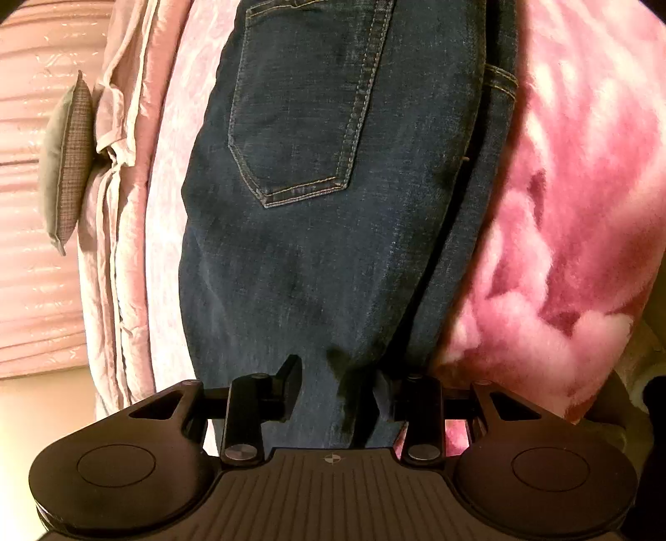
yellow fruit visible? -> No
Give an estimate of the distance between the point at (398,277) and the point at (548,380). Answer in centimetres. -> 7.3
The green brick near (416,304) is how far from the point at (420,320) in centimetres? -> No green brick visible
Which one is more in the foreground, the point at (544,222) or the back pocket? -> point at (544,222)
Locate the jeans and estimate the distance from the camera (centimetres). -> (316,258), 13.7 cm
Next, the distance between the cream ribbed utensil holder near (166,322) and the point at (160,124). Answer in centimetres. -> Not in the image
